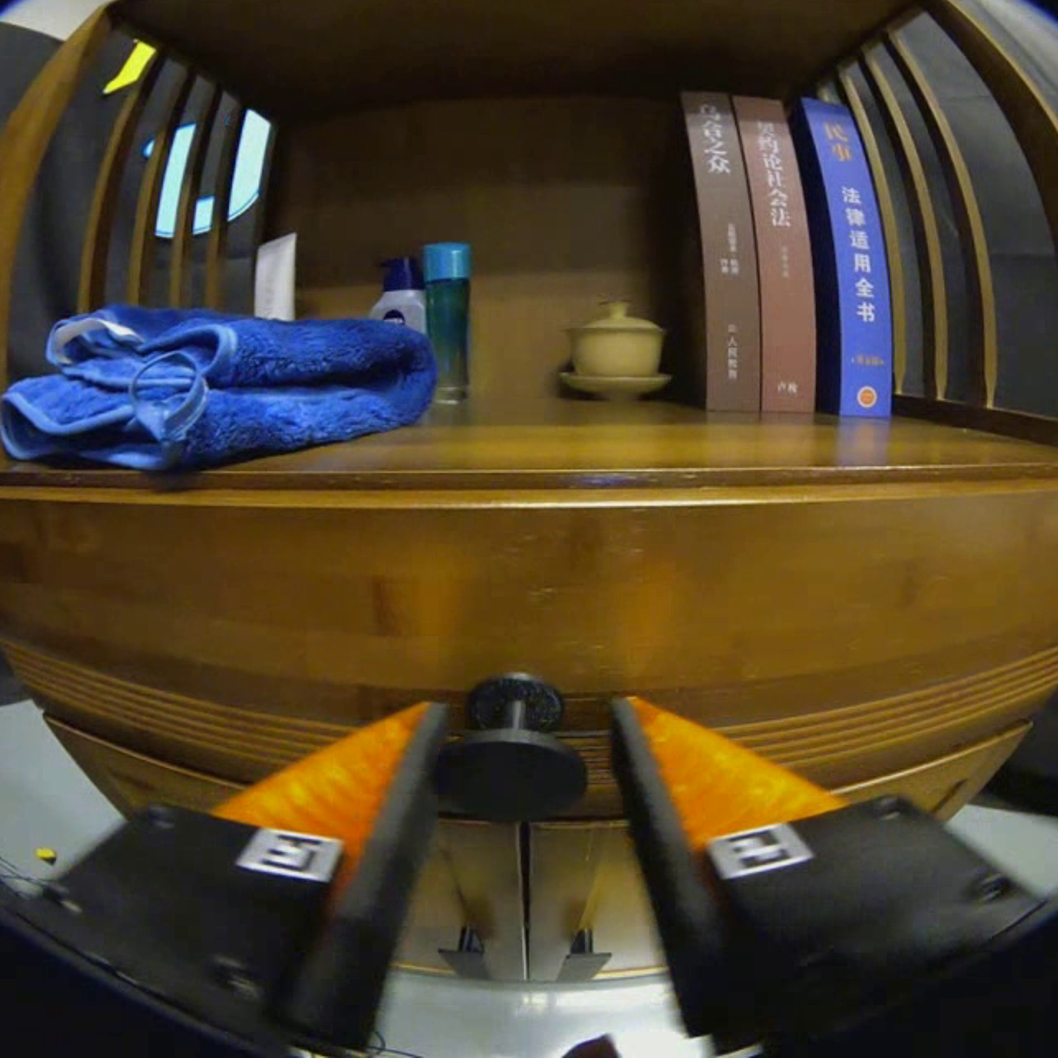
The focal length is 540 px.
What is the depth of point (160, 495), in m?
0.141
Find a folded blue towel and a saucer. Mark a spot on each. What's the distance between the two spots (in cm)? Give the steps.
Folded blue towel: pixel (221, 383), depth ≈ 16.8 cm
Saucer: pixel (617, 386), depth ≈ 38.5 cm
Difference in the image plane ≈ 17.9 cm
Depth difference = 38.5 − 16.8 = 21.7 cm
Total distance = √(difference in the image plane² + depth difference²) = √(17.9² + 21.7²) = 28.1 cm
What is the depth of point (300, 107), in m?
0.382
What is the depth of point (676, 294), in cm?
42.9
